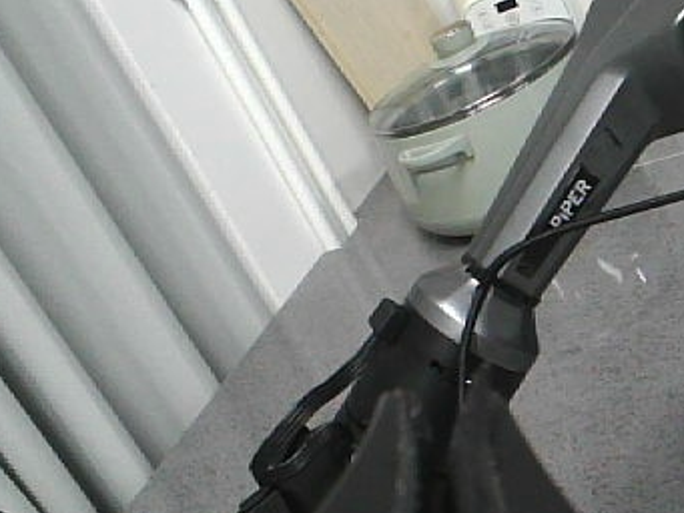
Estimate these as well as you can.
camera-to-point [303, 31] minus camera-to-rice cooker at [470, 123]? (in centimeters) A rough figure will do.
Roughly 30 cm farther from the camera.
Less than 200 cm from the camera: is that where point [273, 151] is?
yes
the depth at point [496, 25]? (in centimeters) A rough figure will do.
Close to 121 cm.
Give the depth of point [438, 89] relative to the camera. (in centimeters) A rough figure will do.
Close to 94 cm.
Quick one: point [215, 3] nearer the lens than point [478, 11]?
yes
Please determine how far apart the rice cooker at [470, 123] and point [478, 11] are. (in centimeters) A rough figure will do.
The distance is about 40 cm.
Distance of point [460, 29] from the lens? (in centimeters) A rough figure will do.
Its depth is about 94 cm.
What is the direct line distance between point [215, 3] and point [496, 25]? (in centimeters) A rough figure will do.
That's roughly 36 cm.
